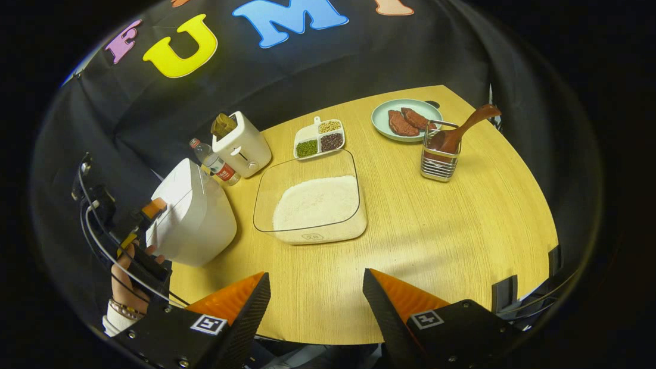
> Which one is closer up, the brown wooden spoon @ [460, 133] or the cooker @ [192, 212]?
the brown wooden spoon
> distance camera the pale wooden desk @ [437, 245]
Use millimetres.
279 millimetres
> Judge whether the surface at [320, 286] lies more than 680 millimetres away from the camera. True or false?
false
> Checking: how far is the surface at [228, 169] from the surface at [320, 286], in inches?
18.5 inches
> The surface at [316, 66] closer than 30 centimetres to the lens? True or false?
false
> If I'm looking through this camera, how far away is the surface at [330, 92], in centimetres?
69.2 centimetres
